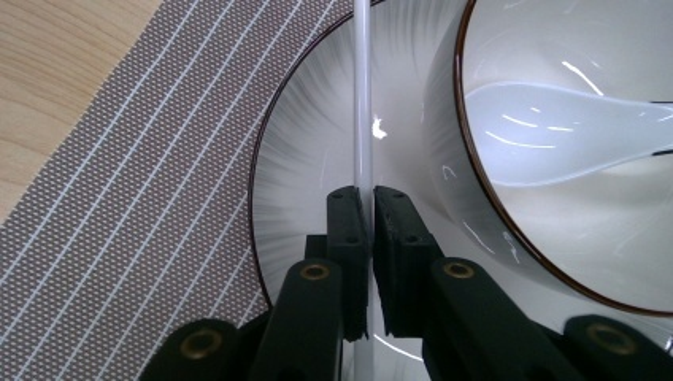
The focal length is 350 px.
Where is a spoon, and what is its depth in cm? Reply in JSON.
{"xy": [554, 134], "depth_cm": 12.8}
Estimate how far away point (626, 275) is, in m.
0.113
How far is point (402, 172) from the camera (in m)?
0.153
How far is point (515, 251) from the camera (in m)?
0.090
